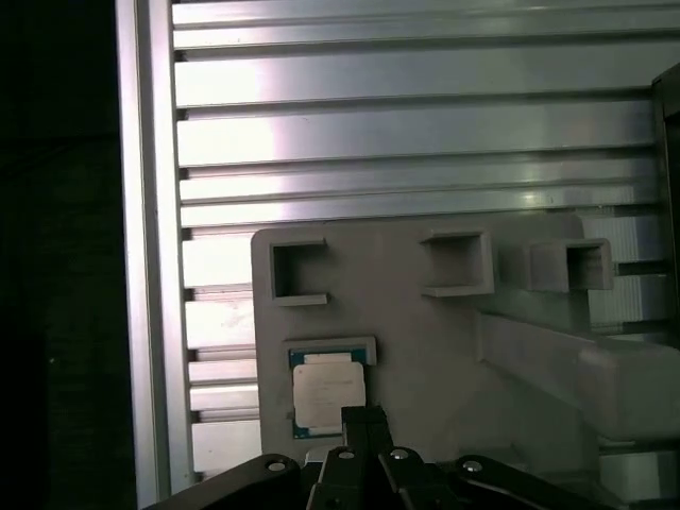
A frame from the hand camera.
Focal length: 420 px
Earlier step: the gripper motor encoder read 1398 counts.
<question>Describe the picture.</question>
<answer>A black gripper reaches over a grey fixture holding a processor chip, set on a ridged metal surface with a dark area to the left.</answer>
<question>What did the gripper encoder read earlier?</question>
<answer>1398 counts</answer>
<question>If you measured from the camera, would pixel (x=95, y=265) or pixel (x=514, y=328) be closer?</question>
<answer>The nearer one is pixel (x=514, y=328).</answer>
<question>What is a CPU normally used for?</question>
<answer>Running a computer's instructions</answer>
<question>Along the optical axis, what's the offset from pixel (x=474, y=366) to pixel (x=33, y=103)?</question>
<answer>Pixel (x=33, y=103) is 82.3 cm farther back.</answer>
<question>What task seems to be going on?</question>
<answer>A robot gripper seems to be picking up or placing a computer chip in a grey fixture.</answer>
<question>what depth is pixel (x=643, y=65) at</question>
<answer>Looks like 28.5 cm.</answer>
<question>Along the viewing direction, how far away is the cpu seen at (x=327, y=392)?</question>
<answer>The camera is 25.4 cm from the cpu seen at (x=327, y=392).</answer>
